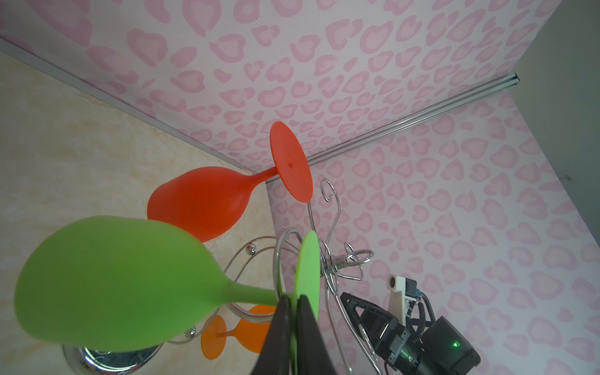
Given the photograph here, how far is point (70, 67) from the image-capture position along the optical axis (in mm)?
355

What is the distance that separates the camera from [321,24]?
0.405 meters

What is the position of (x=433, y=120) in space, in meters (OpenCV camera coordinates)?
(0.529, -0.234, 0.782)

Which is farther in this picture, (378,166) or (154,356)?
(378,166)

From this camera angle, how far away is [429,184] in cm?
75.6

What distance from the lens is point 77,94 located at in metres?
0.348

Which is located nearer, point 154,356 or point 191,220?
point 191,220

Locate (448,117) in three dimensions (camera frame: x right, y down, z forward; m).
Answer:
(0.572, -0.238, 0.766)

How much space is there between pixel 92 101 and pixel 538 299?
1.179 meters

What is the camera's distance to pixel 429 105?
0.763 meters

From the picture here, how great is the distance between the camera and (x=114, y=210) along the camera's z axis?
1.140 ft

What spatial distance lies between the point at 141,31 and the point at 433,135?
88.5 centimetres

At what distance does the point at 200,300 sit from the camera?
0.328ft

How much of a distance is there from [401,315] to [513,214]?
1.885 feet

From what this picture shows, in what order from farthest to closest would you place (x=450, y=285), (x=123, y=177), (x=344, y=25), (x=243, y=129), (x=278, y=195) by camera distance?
(x=278, y=195), (x=450, y=285), (x=243, y=129), (x=344, y=25), (x=123, y=177)

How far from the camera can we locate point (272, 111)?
59.1 centimetres

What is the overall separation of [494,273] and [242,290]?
2.879ft
